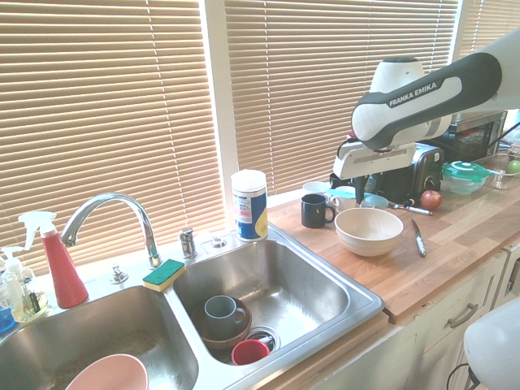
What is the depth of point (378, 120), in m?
0.543
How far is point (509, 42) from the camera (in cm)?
38.4
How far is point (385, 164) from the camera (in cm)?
76.2
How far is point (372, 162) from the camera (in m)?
0.747
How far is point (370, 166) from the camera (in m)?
0.753
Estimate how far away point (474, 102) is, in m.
0.416
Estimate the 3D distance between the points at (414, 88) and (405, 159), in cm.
32.8
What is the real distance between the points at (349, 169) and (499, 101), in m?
0.350
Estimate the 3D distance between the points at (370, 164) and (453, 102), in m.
0.323
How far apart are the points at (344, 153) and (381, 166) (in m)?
0.113
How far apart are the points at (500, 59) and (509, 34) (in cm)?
3.5
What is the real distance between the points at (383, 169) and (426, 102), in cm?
32.0
